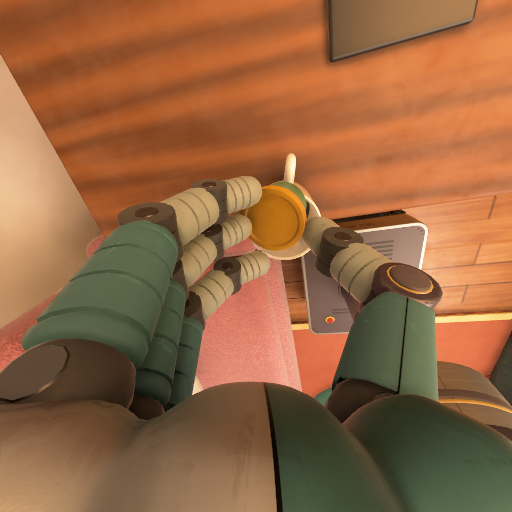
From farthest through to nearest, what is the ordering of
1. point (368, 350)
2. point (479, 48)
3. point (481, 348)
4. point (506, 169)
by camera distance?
point (481, 348)
point (506, 169)
point (479, 48)
point (368, 350)

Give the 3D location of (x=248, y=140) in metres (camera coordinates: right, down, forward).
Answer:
(-0.010, -0.160, 0.290)

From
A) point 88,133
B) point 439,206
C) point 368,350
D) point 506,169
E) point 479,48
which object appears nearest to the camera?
point 368,350

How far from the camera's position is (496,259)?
1178mm

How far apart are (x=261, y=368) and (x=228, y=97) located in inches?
44.99

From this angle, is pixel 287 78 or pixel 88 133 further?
pixel 88 133

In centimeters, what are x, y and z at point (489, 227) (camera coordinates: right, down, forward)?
(123.0, -15.0, 110.2)

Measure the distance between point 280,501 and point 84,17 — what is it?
1.437ft

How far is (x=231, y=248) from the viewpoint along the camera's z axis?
80.3 centimetres

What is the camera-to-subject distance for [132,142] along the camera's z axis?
310mm

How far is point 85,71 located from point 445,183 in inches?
19.87

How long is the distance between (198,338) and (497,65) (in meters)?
0.410

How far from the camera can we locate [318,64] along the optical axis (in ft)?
0.803

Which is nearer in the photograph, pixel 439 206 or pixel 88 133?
pixel 88 133

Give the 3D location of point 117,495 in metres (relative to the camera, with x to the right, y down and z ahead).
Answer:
(-0.020, 0.035, 0.030)

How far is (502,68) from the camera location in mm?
229

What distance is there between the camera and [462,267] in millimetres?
1223

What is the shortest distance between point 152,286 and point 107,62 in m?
0.354

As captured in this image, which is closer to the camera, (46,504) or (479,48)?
(46,504)

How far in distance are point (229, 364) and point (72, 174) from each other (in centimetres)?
105.4

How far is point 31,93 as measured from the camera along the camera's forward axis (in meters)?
0.295

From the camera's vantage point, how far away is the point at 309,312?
3.807 feet

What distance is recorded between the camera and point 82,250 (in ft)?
3.672
